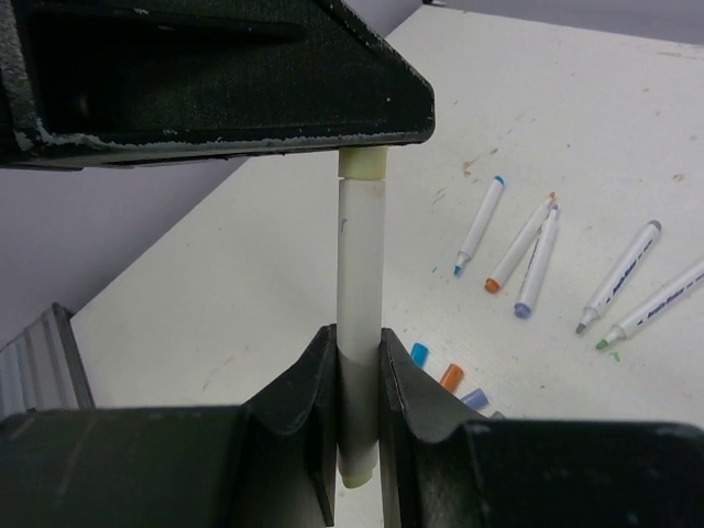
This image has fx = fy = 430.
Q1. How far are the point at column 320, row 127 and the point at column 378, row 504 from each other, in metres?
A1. 0.296 m

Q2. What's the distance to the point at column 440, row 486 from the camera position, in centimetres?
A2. 4.8 cm

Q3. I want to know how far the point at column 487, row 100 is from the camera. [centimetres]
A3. 49.6 cm

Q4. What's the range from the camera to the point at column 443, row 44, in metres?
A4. 0.591 m

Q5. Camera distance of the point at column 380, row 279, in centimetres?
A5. 11.5 cm

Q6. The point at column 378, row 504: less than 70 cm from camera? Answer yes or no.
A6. Yes

